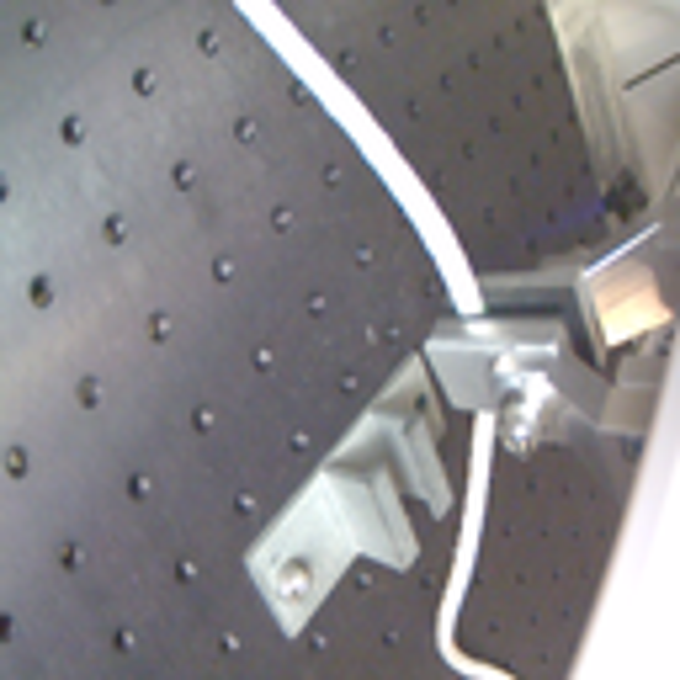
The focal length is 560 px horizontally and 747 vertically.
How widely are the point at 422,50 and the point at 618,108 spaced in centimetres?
51.7

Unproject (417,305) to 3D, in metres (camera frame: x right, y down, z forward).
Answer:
(0.032, -0.010, 0.213)

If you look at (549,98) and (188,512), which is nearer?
(188,512)

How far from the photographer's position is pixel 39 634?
0.424ft

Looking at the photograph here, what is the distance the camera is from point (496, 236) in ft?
0.803

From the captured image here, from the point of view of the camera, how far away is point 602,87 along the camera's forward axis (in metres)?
0.587

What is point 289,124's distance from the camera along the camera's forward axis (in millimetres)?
180

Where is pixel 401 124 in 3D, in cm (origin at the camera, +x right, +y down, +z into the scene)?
(2.6, -6.3, 21.0)

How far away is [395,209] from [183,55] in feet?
0.295

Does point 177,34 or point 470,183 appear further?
point 470,183

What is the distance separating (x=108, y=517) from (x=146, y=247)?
2.28 inches

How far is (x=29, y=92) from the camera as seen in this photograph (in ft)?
0.427

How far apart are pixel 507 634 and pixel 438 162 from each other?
170mm

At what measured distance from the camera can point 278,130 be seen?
17.8 centimetres

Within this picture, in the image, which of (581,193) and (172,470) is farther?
(581,193)

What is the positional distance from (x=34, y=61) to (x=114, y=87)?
24 mm

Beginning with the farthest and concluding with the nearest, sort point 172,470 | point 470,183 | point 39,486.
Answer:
1. point 470,183
2. point 172,470
3. point 39,486

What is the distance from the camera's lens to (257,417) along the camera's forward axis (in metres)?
0.172

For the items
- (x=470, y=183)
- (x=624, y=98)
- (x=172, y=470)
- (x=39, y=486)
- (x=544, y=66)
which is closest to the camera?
(x=39, y=486)

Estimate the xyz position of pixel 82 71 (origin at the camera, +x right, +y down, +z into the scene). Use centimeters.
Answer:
(-7.1, -5.6, 13.9)

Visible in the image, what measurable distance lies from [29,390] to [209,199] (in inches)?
2.65

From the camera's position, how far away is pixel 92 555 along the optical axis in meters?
0.139

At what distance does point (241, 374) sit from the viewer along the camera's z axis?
0.169m
